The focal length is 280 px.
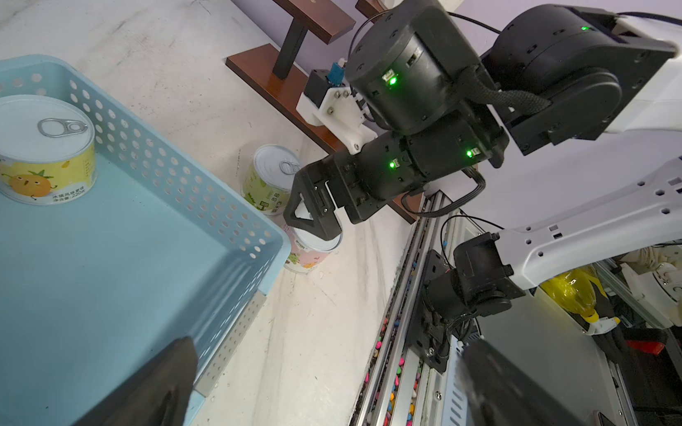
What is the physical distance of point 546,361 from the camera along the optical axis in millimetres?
580

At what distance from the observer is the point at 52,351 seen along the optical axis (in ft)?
0.722

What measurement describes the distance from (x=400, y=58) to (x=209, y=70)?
17.46 inches

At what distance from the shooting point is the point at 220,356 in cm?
20.9

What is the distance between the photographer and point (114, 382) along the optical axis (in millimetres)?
232

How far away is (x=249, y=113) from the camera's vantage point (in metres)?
0.483

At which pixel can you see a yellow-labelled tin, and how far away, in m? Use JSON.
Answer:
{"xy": [33, 146], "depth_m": 0.226}

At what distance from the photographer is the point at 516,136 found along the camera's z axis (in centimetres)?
19.1

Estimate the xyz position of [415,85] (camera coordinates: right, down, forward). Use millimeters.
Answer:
(48, -79, 179)

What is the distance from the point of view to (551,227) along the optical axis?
34.0cm

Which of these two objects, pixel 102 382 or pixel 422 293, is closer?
pixel 102 382

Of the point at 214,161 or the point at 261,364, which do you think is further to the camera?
the point at 214,161

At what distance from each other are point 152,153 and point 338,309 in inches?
11.18

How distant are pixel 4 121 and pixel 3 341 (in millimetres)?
167

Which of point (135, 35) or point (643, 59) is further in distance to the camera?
point (135, 35)

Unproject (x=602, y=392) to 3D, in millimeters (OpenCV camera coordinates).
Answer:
(558, 356, 631)

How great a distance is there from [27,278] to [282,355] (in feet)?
0.783

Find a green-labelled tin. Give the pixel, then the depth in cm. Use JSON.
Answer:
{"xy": [271, 180], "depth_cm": 35.4}

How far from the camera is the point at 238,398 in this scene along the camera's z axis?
275mm
